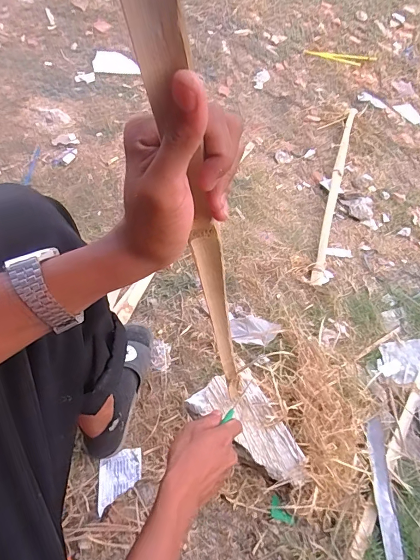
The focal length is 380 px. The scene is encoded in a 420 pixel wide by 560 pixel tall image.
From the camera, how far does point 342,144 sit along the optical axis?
1.200m

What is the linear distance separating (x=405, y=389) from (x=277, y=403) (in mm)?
301

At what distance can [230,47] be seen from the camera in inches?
56.51

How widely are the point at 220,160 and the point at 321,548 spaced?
67.0 cm

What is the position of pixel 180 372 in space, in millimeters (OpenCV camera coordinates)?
(-60, 186, 752)

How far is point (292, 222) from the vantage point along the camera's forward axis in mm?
1022

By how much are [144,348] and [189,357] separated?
0.097 m

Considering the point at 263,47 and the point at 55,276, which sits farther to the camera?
the point at 263,47

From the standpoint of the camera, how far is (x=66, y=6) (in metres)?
1.513

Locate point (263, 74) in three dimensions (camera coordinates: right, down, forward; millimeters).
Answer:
(197, -756, 1379)

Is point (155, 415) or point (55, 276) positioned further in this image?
point (155, 415)

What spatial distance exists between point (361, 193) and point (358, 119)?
1.085ft

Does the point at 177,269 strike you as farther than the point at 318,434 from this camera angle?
Yes

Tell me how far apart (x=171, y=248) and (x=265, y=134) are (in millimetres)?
1106

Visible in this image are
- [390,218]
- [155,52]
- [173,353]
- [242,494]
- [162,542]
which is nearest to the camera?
[155,52]

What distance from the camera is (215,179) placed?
207 millimetres

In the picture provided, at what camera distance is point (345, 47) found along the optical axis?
4.959 ft

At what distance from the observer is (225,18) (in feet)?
4.863

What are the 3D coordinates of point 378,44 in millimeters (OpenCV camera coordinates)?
(688, -964, 1537)

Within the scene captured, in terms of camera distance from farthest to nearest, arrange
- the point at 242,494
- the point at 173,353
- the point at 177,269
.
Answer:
1. the point at 177,269
2. the point at 173,353
3. the point at 242,494

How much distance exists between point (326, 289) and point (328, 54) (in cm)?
109.3

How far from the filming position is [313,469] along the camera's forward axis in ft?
2.078

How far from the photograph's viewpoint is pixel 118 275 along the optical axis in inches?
9.44
